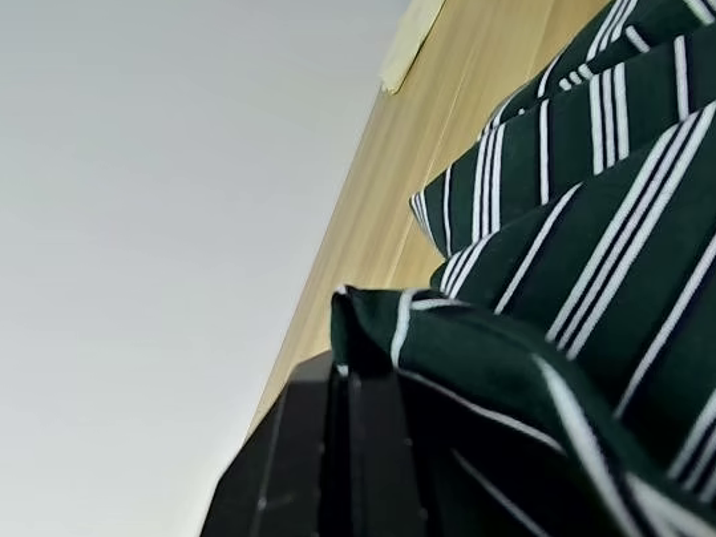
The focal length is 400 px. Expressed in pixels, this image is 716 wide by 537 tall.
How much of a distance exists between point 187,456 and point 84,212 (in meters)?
0.393

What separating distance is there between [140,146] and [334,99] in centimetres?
32.6

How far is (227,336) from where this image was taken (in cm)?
62.9

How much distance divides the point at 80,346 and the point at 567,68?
63.3 centimetres

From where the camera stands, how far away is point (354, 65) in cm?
74.9

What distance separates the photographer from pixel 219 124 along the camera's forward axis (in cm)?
65.4

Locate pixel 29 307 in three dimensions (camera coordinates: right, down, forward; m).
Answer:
(-0.449, 0.053, 0.526)

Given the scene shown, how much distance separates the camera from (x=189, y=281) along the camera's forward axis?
0.613 metres

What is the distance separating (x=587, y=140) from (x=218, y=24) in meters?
0.692

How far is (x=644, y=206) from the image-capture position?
10.6cm

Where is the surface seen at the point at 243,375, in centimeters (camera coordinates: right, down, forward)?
(-18.7, 17.5, 63.2)

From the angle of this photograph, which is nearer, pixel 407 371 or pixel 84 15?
pixel 407 371

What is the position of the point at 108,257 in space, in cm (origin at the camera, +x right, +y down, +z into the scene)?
(-36.3, -1.6, 57.3)

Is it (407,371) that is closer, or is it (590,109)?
(407,371)

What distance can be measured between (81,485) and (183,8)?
733 millimetres

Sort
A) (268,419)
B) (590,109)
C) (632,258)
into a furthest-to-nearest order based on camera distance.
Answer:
(590,109), (632,258), (268,419)

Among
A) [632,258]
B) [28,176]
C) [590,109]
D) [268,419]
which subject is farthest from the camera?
[28,176]

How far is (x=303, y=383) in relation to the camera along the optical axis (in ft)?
0.235

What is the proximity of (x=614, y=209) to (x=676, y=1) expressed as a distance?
0.287 ft

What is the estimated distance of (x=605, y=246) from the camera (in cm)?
10.7

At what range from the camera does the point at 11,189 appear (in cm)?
53.9

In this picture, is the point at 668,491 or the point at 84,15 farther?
the point at 84,15

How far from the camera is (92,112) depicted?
1.943 ft
